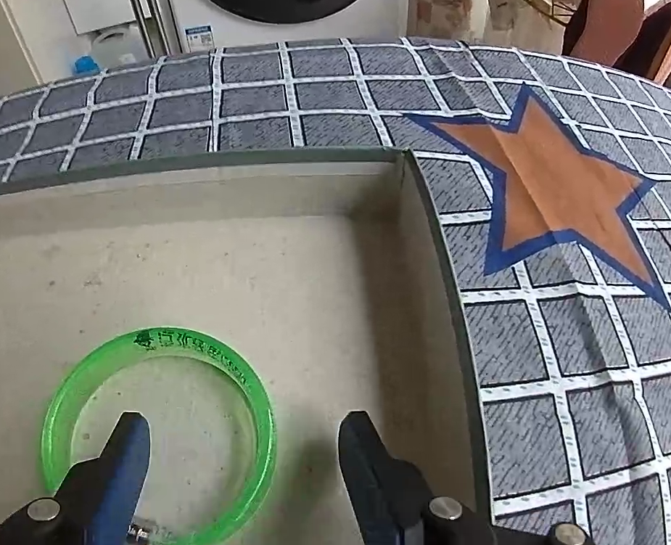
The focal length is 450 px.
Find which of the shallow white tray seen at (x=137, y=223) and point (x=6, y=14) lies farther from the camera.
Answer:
Point (x=6, y=14) lies farther out.
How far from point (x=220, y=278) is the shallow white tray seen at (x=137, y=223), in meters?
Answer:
About 0.048 m apart.
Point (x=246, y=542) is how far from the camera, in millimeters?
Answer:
Maybe 113 mm.
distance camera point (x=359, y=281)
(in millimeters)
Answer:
Around 168 mm.
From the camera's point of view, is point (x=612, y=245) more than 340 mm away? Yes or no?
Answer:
no
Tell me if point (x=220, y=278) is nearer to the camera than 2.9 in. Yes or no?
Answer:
no
